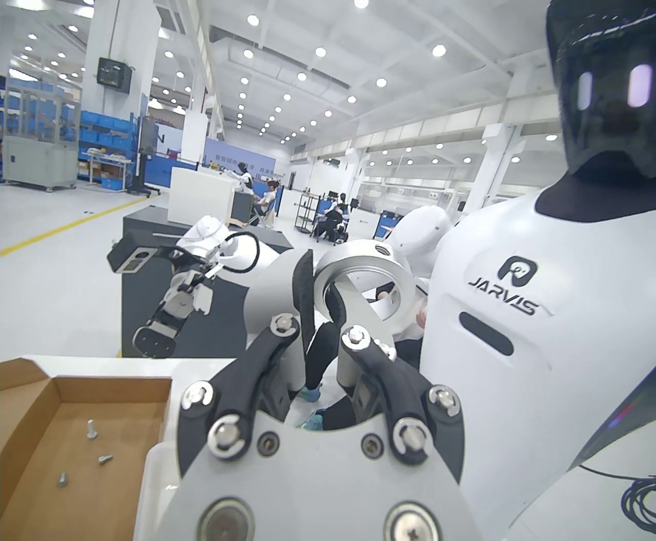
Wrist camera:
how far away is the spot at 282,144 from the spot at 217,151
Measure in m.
1.81 meters
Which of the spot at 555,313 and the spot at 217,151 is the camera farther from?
the spot at 217,151
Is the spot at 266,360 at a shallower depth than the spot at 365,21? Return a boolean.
true
